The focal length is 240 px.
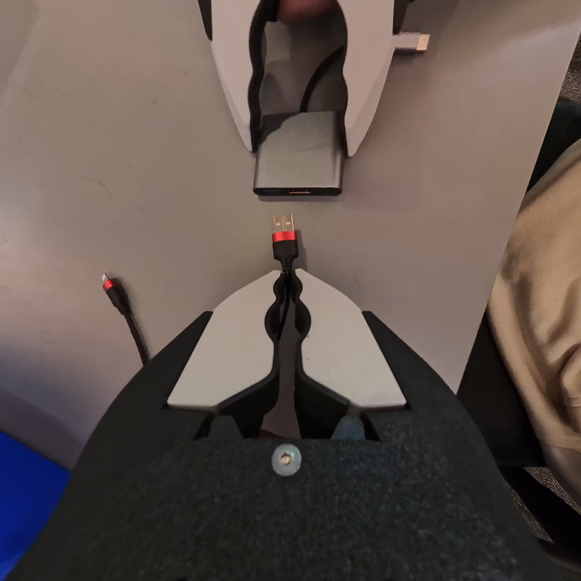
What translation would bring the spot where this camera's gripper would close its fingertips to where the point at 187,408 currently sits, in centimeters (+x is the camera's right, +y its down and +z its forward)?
(-2.5, 4.0, -8.1)

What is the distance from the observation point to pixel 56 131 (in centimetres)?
20.5

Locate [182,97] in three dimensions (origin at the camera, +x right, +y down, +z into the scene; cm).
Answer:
(-8.3, -14.9, 18.8)

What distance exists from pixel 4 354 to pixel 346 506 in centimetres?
27.1

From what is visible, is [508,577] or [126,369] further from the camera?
[126,369]

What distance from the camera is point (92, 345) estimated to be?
176 mm

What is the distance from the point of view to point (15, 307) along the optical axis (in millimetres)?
190

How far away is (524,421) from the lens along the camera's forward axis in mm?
242

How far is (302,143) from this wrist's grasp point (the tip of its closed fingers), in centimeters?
8.6

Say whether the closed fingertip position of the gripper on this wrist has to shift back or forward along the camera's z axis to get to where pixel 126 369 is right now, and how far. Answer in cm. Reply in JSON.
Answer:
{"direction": "forward", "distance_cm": 2.7}

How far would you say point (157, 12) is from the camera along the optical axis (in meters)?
0.202

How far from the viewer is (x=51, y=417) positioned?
0.174 metres

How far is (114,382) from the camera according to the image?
17.0 cm

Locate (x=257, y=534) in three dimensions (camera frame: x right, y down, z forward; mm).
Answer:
(-5, 40, 40)

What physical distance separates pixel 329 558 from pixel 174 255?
176 mm

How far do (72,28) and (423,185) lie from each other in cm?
32.8

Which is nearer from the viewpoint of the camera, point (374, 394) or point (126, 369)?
point (374, 394)

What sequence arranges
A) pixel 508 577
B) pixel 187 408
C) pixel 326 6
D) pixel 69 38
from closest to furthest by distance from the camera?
pixel 508 577 → pixel 187 408 → pixel 326 6 → pixel 69 38

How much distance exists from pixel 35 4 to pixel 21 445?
381mm

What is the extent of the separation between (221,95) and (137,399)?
0.212 metres

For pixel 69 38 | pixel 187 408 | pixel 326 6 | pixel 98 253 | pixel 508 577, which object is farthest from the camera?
pixel 69 38

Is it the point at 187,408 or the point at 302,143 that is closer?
the point at 187,408

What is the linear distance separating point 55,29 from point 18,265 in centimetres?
21.6

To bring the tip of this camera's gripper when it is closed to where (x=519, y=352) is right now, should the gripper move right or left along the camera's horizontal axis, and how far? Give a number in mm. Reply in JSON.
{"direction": "right", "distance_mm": 224}

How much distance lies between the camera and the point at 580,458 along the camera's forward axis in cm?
22.0

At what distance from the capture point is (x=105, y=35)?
20.8 centimetres

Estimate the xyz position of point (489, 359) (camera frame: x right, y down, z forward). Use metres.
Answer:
(0.204, 0.070, 0.250)
